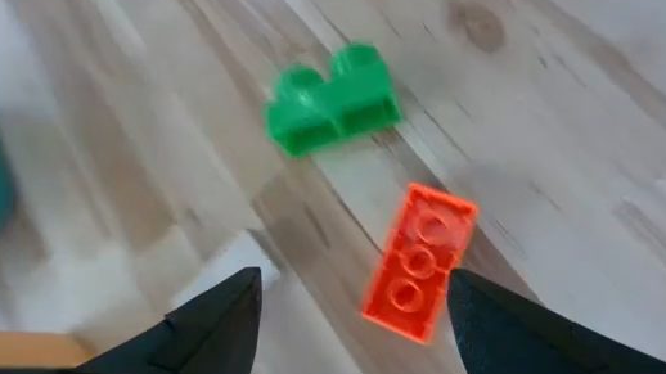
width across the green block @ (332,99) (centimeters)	3.8
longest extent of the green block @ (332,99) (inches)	2.5
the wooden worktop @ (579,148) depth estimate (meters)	0.188
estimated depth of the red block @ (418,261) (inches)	7.3
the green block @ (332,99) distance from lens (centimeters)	19.6
